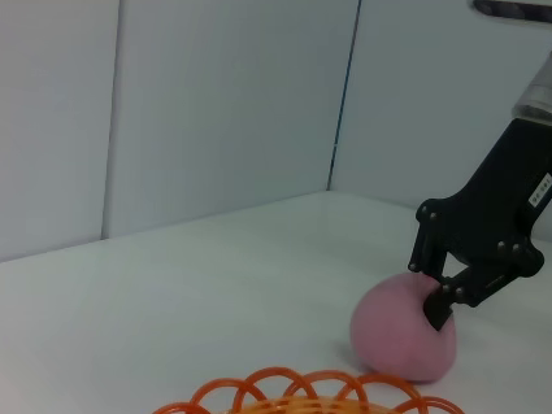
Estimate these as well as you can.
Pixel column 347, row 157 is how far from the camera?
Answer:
91.1cm or so.
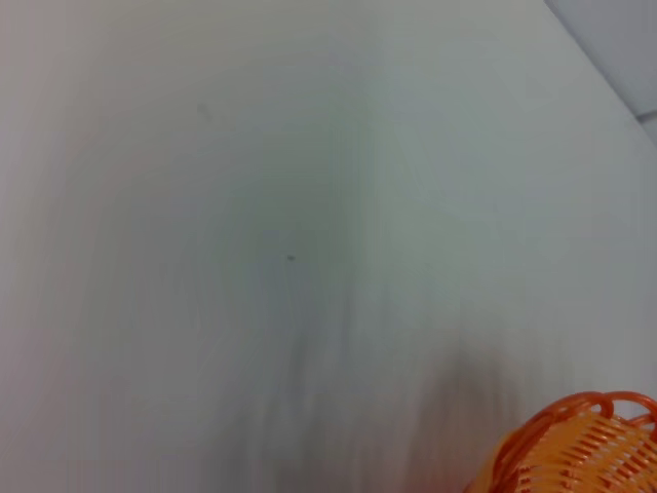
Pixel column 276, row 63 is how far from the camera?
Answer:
19.8cm or so.
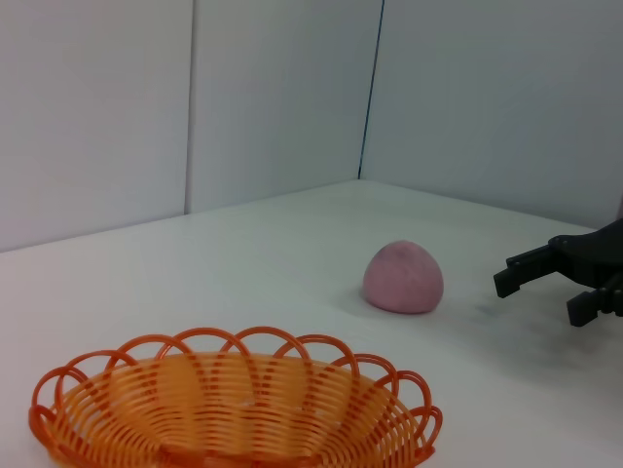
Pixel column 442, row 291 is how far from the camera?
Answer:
45.3cm or so.
